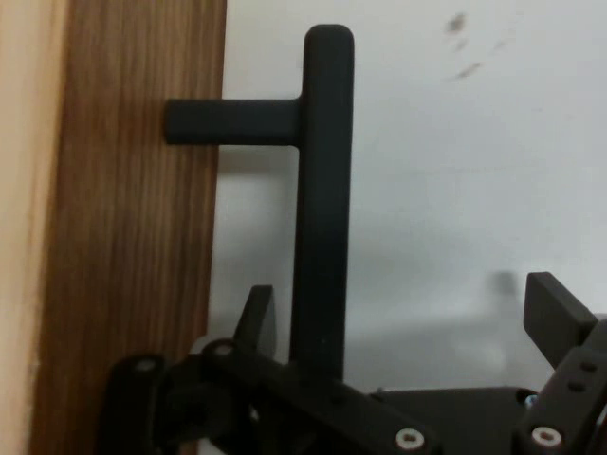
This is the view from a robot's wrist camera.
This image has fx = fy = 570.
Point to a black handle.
<321, 190>
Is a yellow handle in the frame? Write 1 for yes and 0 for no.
0
